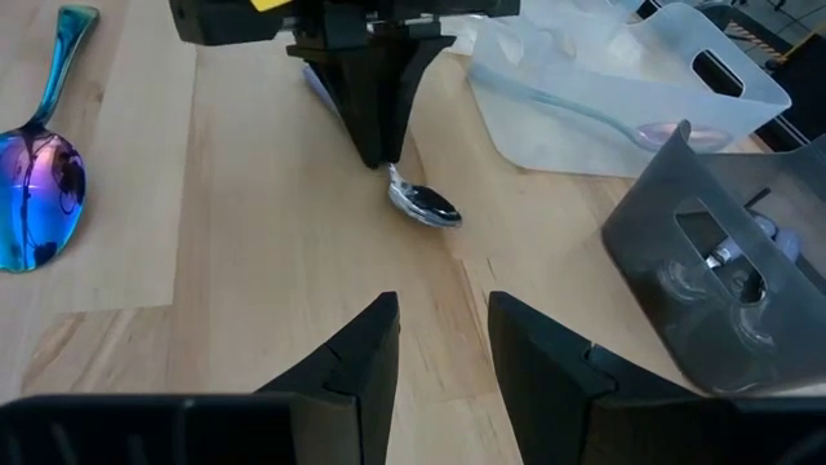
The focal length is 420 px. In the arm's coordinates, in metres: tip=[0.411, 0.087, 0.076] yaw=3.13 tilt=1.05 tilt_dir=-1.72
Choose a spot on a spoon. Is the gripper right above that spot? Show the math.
Spoon: pixel (41, 163)
Going straight down, the gripper lands at: (385, 407)
Error right in the picture ~ -0.167 m
Error up in the picture ~ 0.088 m
Picture right, in the arm's axes = (cos(yaw), sin(yaw)) = (cos(3.13), sin(3.13)) = (-1.000, 0.012)
Picture up, in the arm's axes = (-sin(yaw), cos(yaw)) = (-0.012, -1.000)
Move = error right * picture right + error up * picture up = -0.167 * (-1.000, 0.012) + 0.088 * (-0.012, -1.000) = (0.166, -0.090) m
Goal = tip + move = (0.411, 0.087) + (0.166, -0.090) = (0.577, -0.003) m
Length of the move = sqrt(0.166**2 + (-0.090)**2) = 0.189 m
Lined up (within 0.02 m)? 0.189 >= 0.02, so no
